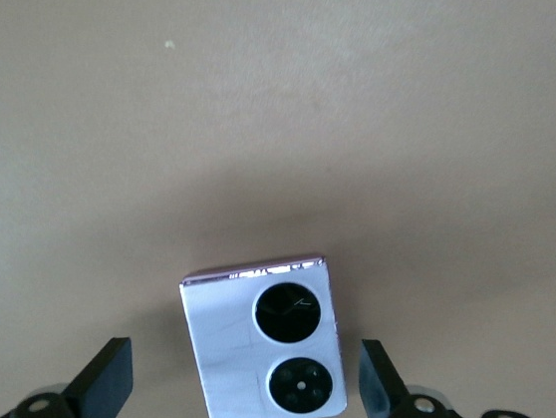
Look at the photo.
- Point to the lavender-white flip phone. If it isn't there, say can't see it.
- x=263, y=348
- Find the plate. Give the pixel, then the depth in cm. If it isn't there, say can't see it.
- can't see it
